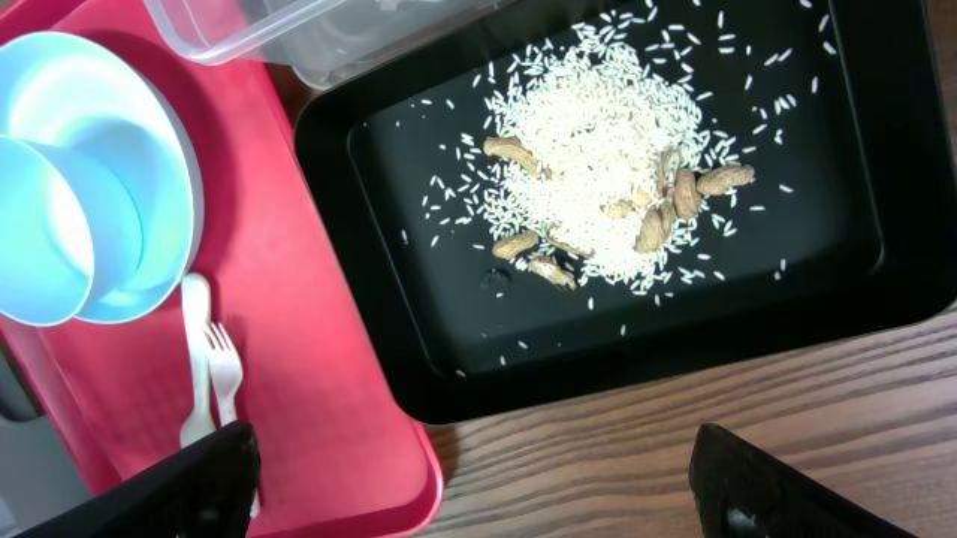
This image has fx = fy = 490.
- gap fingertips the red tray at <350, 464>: 271 mm
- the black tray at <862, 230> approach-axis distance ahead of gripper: 148 mm
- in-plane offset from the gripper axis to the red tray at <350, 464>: left: 86 mm / down: 190 mm
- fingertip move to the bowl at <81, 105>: left: 258 mm / up: 38 mm / forward: 255 mm
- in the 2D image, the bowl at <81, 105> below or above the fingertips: above
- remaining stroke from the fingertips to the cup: 247 mm
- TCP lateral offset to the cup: left: 288 mm
